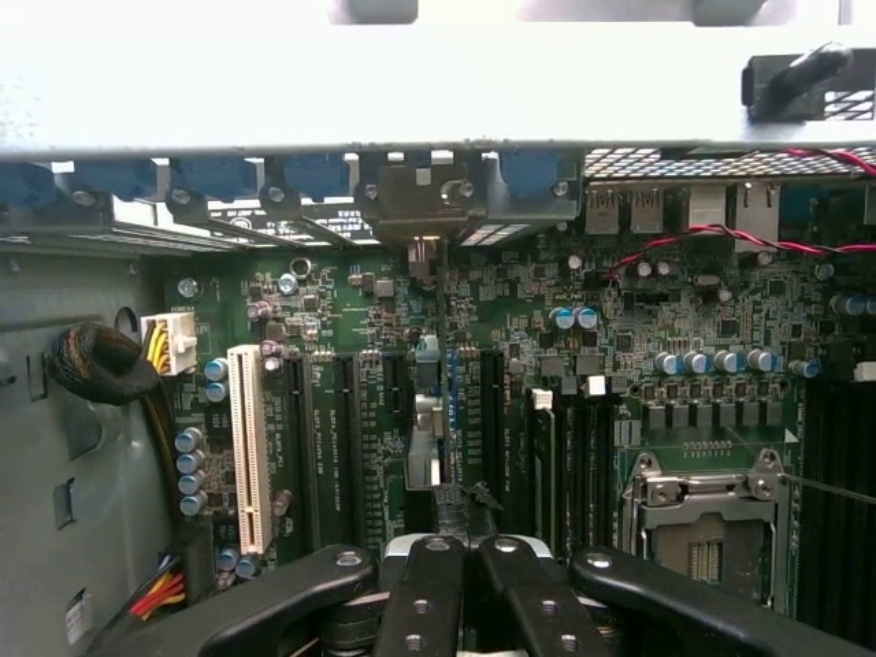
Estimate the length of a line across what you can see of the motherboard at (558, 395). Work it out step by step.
Physical size ≈ 27.4 cm
Edges: (175, 379), (805, 406)
Size in the image = √((805 - 175)² + (406 - 379)²) = 631 px
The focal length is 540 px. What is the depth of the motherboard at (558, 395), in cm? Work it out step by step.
Depth = focal length · physical size / size in the image = 540 · 27.4 / 631 = 23.4 cm
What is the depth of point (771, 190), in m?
0.197
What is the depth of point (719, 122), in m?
0.076
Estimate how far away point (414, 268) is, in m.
0.218
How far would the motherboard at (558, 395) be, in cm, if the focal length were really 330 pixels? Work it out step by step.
Depth = focal length · physical size / size in the image = 330 · 27.4 / 631 = 14.3 cm
